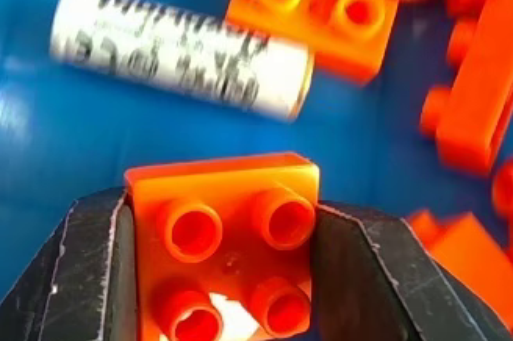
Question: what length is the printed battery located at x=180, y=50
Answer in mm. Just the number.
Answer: 46

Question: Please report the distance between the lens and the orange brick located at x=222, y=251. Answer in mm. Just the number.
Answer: 105

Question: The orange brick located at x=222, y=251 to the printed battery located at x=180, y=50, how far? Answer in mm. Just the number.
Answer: 35

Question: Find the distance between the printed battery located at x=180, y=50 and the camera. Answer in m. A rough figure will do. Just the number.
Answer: 0.11

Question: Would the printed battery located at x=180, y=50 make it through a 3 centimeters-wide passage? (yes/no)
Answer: yes

